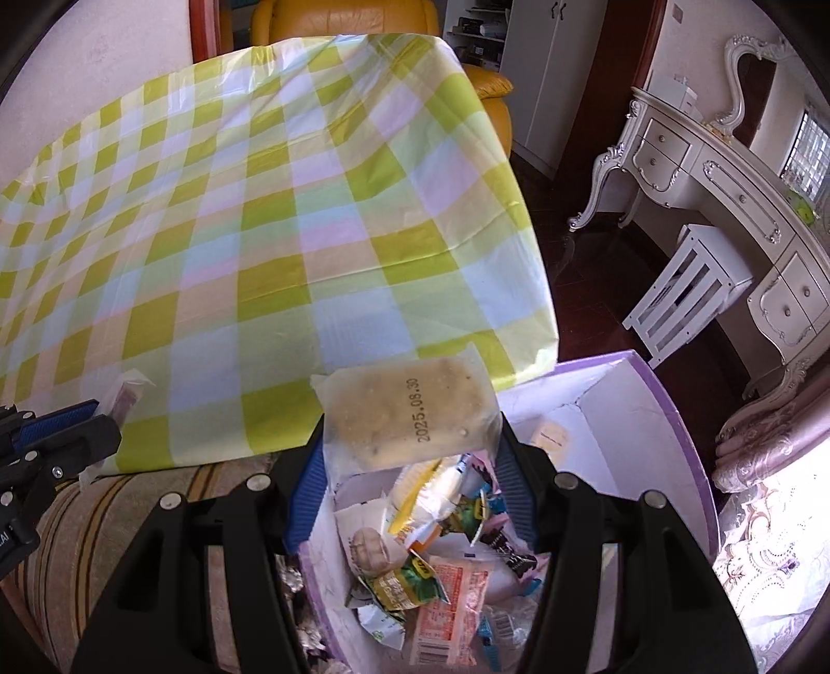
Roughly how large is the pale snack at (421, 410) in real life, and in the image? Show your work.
Real size: about 5.8 cm
Edges: (324, 430), (495, 396)
Apparent size = sqrt((495 - 324)^2 + (430 - 396)^2) = 174 px
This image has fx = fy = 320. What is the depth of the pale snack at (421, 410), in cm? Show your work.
Depth = focal length * real size / apparent size = 320 * 5.8 / 174 = 10.7 cm
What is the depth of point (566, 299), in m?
1.088
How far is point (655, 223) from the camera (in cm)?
122.3
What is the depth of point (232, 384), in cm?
17.4
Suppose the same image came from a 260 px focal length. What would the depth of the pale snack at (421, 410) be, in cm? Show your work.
Depth = focal length * real size / apparent size = 260 * 5.8 / 174 = 8.7 cm
